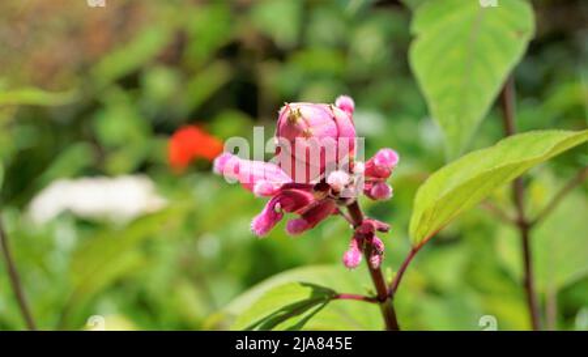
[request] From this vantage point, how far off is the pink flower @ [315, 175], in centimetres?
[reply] 43.0 centimeters
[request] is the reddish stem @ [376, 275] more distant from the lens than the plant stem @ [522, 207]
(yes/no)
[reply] no
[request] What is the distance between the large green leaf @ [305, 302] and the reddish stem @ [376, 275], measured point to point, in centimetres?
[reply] 2.8 centimeters
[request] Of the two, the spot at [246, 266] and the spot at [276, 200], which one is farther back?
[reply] the spot at [246, 266]
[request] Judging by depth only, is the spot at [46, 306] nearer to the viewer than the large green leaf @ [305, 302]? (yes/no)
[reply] no
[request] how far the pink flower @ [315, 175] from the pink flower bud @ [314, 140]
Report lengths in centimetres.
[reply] 1.5 centimeters
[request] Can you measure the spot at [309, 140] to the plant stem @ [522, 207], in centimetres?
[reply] 21.7 centimeters
